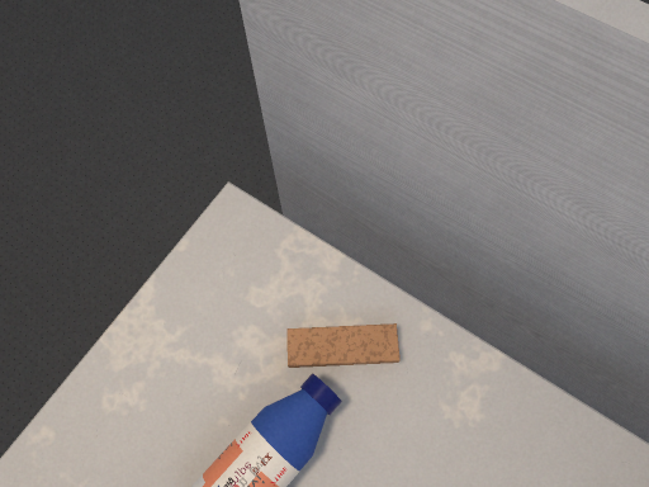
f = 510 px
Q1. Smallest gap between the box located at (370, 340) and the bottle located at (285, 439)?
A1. about 1 centimeter

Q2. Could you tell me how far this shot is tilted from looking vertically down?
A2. about 21°

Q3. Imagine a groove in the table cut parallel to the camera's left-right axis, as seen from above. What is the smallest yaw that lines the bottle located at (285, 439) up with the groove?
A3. about 47°

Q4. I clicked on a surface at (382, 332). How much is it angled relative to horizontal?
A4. about 0°

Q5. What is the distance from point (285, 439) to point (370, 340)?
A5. about 10 centimeters

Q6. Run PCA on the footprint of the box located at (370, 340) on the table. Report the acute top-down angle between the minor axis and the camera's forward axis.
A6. about 3°

